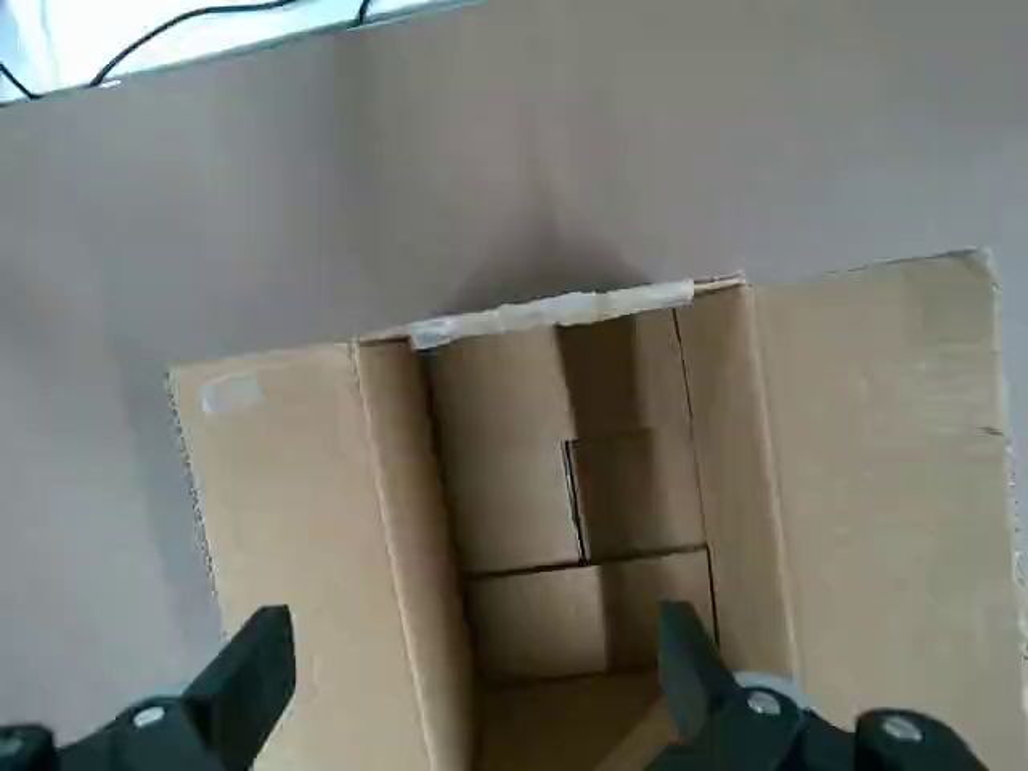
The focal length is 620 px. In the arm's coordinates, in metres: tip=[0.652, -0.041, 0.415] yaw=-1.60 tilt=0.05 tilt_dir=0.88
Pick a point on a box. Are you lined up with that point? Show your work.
Box: pixel (473, 498)
Spot straight below the gripper: (525, 410)
Offset right in the image: about -0.049 m
Offset up in the image: about -0.082 m
Image right, in the arm's axes = (cos(yaw), sin(yaw)) = (cos(-1.60), sin(-1.60)) = (-0.029, -1.000)
Image up, in the arm's axes = (-sin(yaw), cos(yaw)) = (1.000, -0.029)
Move = offset right * image right + offset up * image up = -0.049 * (-0.029, -1.000) + (-0.082) * (1.000, -0.029) = (-0.081, 0.051) m
Target = tip + move = (0.652, -0.041) + (-0.081, 0.051) = (0.571, 0.010) m
Length of the move = sqrt((-0.081)^2 + 0.051^2) = 0.096 m
Lined up (within 0.02 m)? 0.096 >= 0.02, so no
